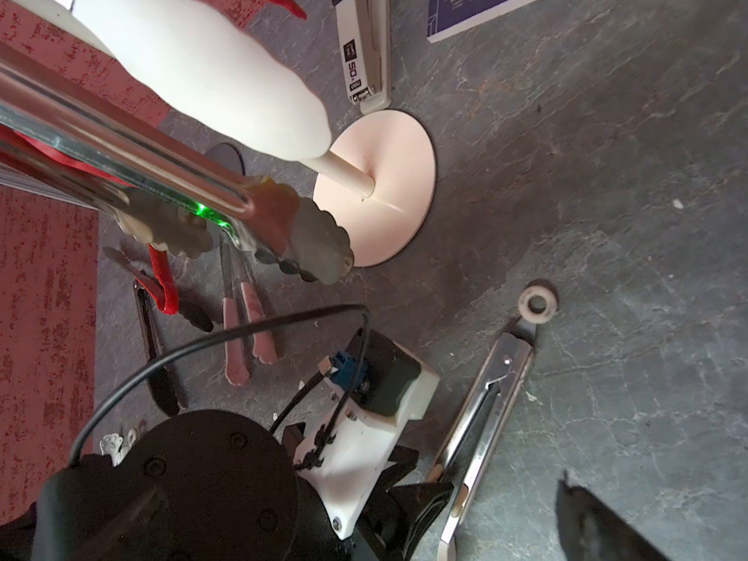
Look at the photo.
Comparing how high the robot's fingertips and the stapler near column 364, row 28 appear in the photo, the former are lower.
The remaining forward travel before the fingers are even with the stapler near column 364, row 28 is 14.0 in.
